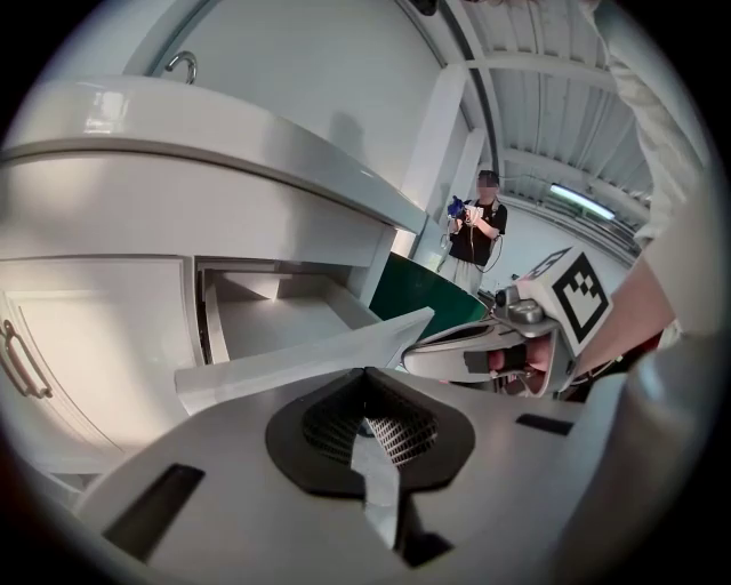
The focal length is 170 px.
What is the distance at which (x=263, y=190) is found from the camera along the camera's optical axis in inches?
5.95

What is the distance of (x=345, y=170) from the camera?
6.67 inches

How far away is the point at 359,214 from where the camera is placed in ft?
0.850

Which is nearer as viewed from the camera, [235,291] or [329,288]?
[235,291]

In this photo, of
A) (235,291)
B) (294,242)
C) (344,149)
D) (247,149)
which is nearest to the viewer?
(247,149)

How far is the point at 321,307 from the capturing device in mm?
370

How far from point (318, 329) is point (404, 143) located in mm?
1378

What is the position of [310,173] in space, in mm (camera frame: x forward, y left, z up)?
(148, 53, 116)

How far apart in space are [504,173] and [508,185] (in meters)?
0.637

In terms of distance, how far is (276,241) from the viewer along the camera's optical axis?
0.632 ft

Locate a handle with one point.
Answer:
[14, 365]

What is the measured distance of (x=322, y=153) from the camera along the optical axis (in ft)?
0.472

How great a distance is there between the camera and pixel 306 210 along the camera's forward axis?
0.652 ft

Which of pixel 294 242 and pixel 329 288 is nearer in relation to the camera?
pixel 294 242

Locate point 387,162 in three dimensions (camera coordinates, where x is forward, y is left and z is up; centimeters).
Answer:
(99.1, -16.3, 84.9)

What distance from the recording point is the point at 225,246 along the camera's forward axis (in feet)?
0.499

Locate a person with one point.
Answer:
(474,229)

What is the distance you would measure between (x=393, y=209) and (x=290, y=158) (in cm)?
16.7

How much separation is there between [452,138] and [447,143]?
0.561 m
